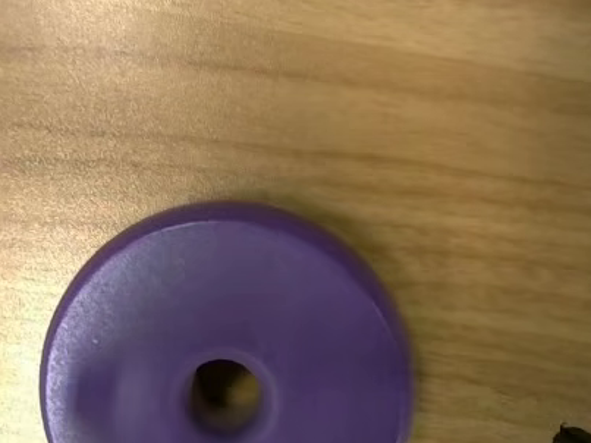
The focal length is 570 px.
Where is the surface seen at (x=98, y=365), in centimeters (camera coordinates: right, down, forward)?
(-3.8, 2.8, 10.7)

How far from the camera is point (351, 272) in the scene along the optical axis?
109 millimetres

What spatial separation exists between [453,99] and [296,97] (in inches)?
1.32

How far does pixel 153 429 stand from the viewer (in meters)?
0.11

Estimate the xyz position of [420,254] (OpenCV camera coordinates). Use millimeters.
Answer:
(27, 7, 126)

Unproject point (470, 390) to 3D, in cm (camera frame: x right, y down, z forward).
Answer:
(3.9, 3.8, 12.7)

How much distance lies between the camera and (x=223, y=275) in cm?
10.7

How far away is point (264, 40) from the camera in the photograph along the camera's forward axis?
0.409 ft

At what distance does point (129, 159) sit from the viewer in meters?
0.13

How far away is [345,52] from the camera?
0.408 feet

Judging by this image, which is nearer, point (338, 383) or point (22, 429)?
point (338, 383)

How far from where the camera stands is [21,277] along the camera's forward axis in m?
0.13

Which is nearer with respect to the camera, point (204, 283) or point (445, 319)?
point (204, 283)

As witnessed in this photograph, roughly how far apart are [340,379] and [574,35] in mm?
87

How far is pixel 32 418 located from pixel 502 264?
11.3 cm

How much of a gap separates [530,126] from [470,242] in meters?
0.03

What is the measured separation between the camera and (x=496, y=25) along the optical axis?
124 mm

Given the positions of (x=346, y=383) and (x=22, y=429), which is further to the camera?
(x=22, y=429)

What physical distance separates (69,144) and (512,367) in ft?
0.36

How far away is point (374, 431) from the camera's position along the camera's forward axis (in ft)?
0.35
